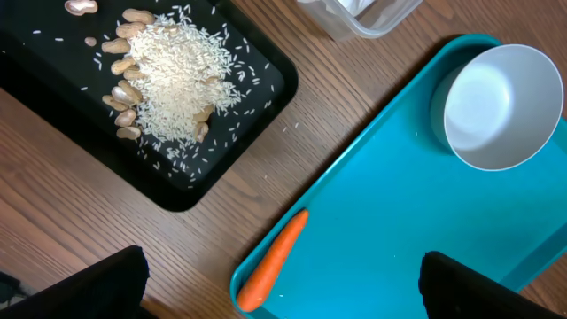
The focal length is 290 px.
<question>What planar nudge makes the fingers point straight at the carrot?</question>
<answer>Left by 3.3 centimeters; down by 20.2 centimeters</answer>
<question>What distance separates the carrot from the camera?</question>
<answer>~32.2 centimeters</answer>
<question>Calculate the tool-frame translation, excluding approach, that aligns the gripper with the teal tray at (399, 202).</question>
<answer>Right by 13.7 centimeters; down by 12.3 centimeters</answer>
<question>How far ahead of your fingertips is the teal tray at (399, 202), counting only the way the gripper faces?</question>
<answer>~21.4 centimeters</answer>
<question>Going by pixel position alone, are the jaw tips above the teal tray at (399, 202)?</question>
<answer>No</answer>
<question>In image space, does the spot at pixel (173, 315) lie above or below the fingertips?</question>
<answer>Below</answer>
